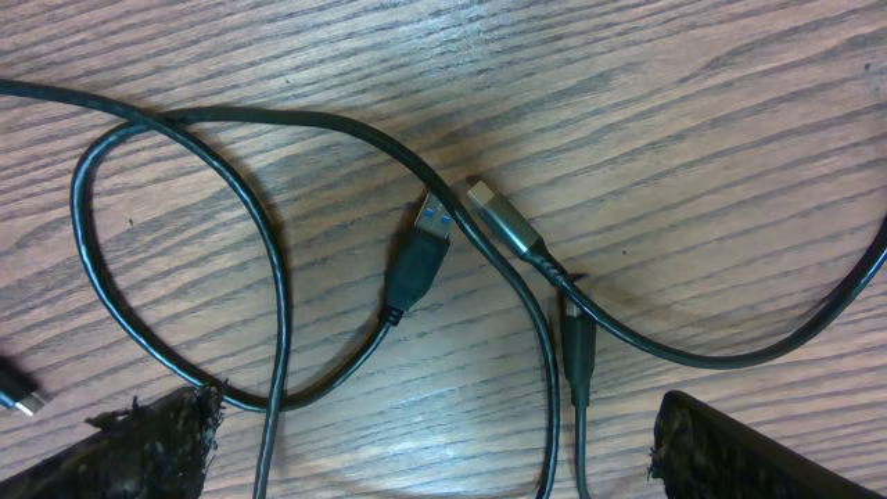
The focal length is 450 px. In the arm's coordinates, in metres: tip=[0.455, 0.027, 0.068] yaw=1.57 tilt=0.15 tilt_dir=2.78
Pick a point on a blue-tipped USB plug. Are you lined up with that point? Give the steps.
Blue-tipped USB plug: at (423, 241)
Where the gripper would land: (430, 295)
Gap right in the picture ~ -0.003 m
Gap up in the picture ~ 0.019 m
Picture right, in the arm's axes = (cos(yaw), sin(yaw)) = (cos(1.57), sin(1.57)) = (0.001, 1.000)
Picture up, in the arm's axes = (-sin(yaw), cos(yaw)) = (-1.000, 0.001)
Move = gap right * picture right + gap up * picture up = -0.003 * (0.001, 1.000) + 0.019 * (-1.000, 0.001) = (-0.019, -0.003) m
Goal = tip + move = (0.455, 0.027) + (-0.019, -0.003) = (0.436, 0.024) m
Length of the move = sqrt((-0.019)**2 + (-0.003)**2) = 0.019 m
Lined up (within 0.02 m)? 0.019 < 0.02, so yes
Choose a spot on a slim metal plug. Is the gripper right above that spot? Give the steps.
Slim metal plug: at (502, 223)
Where the gripper would land: (430, 295)
Gap right in the picture ~ 0.023 m
Gap up in the picture ~ 0.026 m
Picture right, in the arm's axes = (cos(yaw), sin(yaw)) = (cos(1.57), sin(1.57)) = (0.001, 1.000)
Picture up, in the arm's axes = (-sin(yaw), cos(yaw)) = (-1.000, 0.001)
Move = gap right * picture right + gap up * picture up = 0.023 * (0.001, 1.000) + 0.026 * (-1.000, 0.001) = (-0.026, 0.023) m
Goal = tip + move = (0.455, 0.027) + (-0.026, 0.023) = (0.429, 0.050) m
Length of the move = sqrt((-0.026)**2 + 0.023**2) = 0.035 m
Lined up (within 0.02 m)? 0.035 >= 0.02, so no
